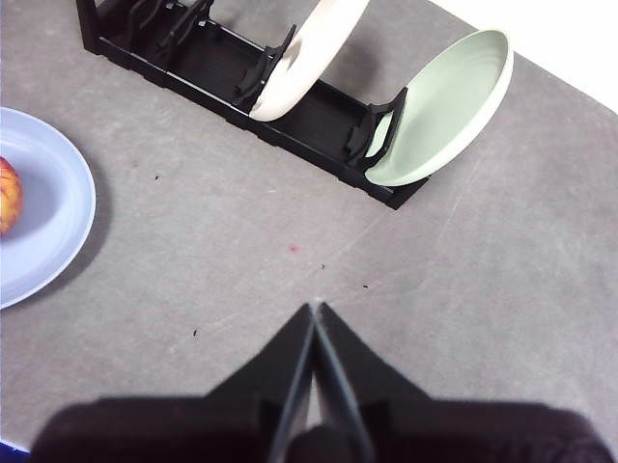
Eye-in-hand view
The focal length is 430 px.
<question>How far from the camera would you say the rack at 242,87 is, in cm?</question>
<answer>51.4 centimeters.</answer>
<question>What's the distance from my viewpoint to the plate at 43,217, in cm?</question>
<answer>40.6 centimeters.</answer>
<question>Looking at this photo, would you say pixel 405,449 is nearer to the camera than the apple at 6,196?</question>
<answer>Yes.</answer>
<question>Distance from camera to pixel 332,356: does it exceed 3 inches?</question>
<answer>Yes.</answer>
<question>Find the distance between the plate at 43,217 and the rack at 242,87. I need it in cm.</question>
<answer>25.3 centimeters.</answer>
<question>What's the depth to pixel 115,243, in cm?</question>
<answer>41.8 centimeters.</answer>
